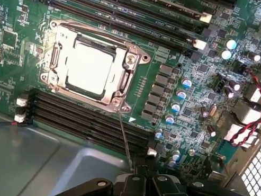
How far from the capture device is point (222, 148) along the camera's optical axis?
21.5 cm

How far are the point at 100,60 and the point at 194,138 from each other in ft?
0.415

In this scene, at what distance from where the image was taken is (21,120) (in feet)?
0.742

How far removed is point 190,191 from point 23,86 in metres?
0.208

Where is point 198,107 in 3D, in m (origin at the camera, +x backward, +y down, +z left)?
(-0.209, 0.009, -0.068)

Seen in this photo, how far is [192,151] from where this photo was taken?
0.738 feet

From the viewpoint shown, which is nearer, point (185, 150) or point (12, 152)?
point (12, 152)

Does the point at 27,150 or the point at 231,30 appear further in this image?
the point at 27,150

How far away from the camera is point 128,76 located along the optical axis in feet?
0.667

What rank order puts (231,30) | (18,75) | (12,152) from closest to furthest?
(231,30)
(12,152)
(18,75)

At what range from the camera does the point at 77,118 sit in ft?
0.755

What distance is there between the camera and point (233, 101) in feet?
0.661

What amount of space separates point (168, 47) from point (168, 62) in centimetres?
1.5

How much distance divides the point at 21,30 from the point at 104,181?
18.1 cm

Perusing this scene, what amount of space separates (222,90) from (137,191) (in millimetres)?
144

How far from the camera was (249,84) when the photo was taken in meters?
0.193

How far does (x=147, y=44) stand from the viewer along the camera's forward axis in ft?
0.640

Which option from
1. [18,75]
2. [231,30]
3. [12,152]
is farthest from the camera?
[18,75]

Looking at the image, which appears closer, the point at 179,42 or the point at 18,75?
the point at 179,42

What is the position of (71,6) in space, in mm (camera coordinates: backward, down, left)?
(-191, -84, 54)

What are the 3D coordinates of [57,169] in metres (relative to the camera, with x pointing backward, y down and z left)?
(-0.202, 0.070, 0.072)

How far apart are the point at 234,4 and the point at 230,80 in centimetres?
6.6

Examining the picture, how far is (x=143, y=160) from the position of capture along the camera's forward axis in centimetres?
14.6
